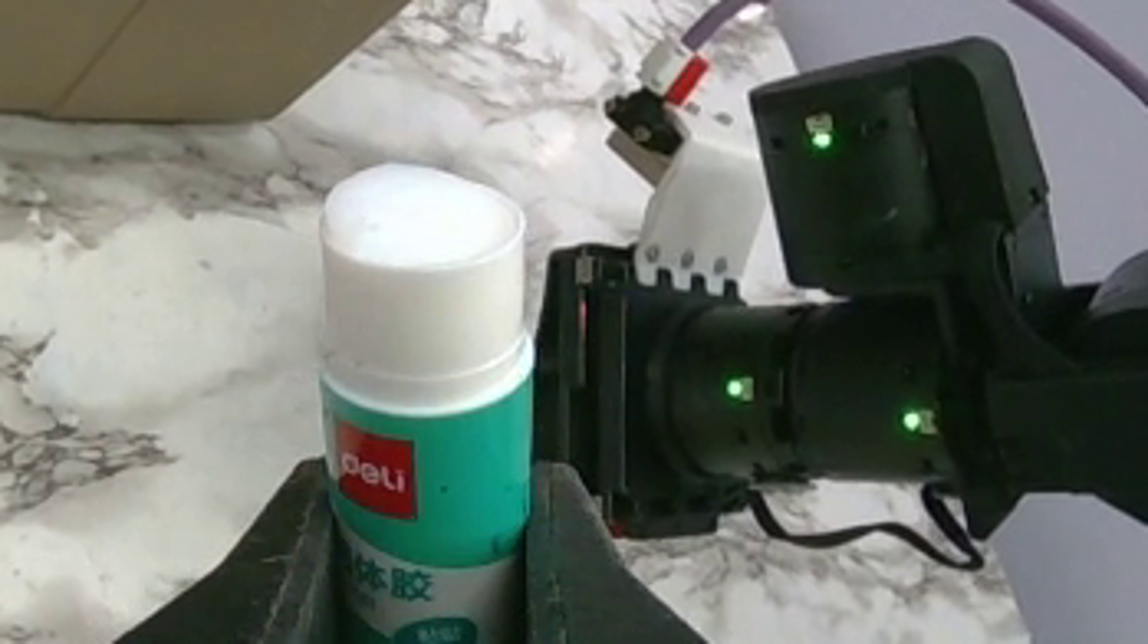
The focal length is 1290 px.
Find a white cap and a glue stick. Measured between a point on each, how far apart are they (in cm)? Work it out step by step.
White cap: pixel (419, 248), depth ≈ 10.4 cm
Glue stick: pixel (429, 349), depth ≈ 10.7 cm
Difference across the image ≈ 0.8 cm
Depth difference = 10.7 − 10.4 = 0.3 cm
Straight-line distance = √(difference across the image² + depth difference²) = √(0.8² + 0.3²) = 0.9 cm
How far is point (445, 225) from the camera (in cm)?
10.6
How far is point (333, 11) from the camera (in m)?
0.455
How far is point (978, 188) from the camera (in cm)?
34.7
